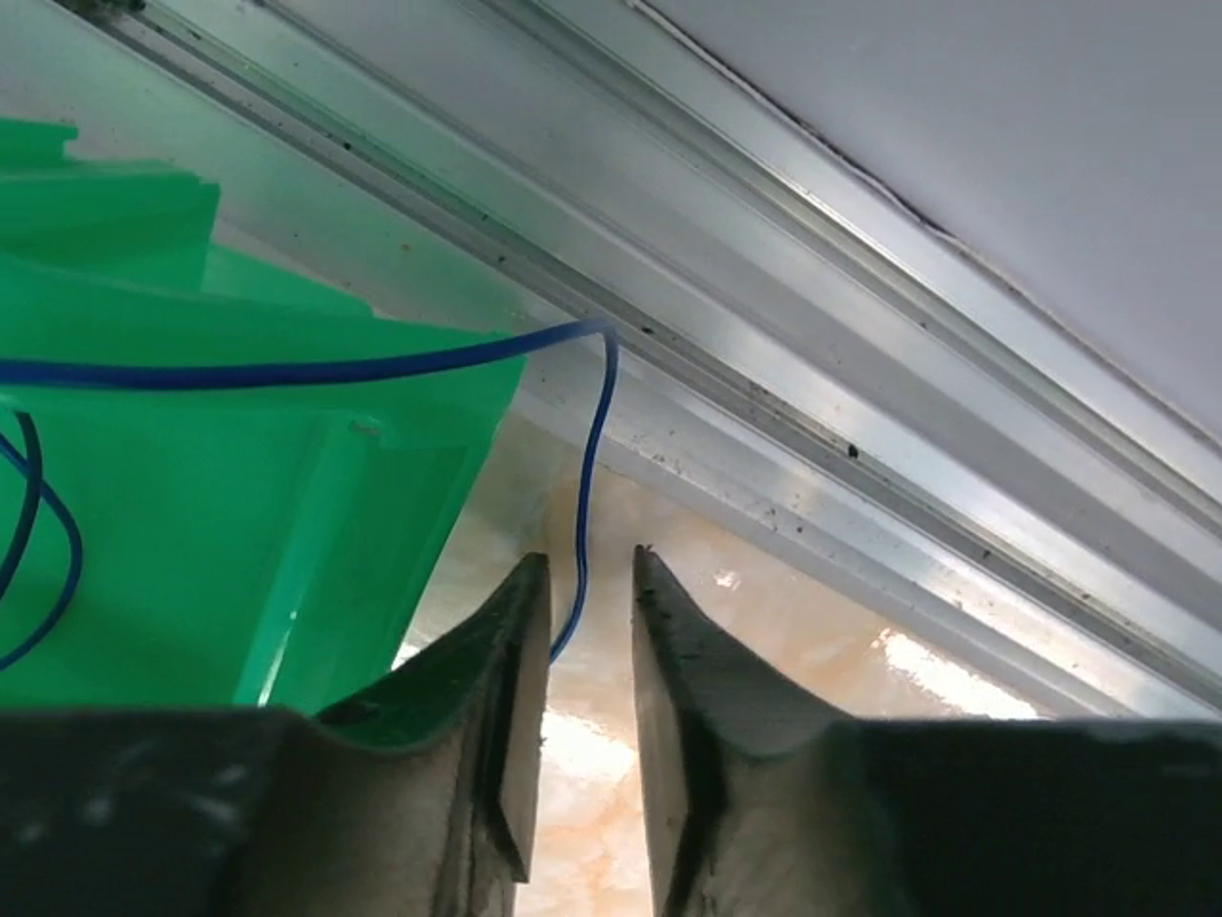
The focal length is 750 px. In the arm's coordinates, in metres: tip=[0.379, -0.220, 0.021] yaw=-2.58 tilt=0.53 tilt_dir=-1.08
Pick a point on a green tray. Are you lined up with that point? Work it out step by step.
Green tray: pixel (264, 526)
Where the gripper would land: (591, 554)
Error right in the picture ≈ -0.062 m
Error up in the picture ≈ 0.010 m
Picture right, in the arm's axes = (cos(yaw), sin(yaw)) = (cos(-2.58), sin(-2.58)) = (-0.846, -0.533)
Picture up, in the arm's axes = (-sin(yaw), cos(yaw)) = (0.533, -0.846)
Move = error right · picture right + error up · picture up = -0.062 · (-0.846, -0.533) + 0.010 · (0.533, -0.846) = (0.058, 0.025) m
New position = tip + move = (0.379, -0.220) + (0.058, 0.025) = (0.437, -0.195) m
Length of the move = √(0.058² + 0.025²) = 0.063 m
Lined up (within 0.02 m)? 0.063 ≥ 0.02, so no
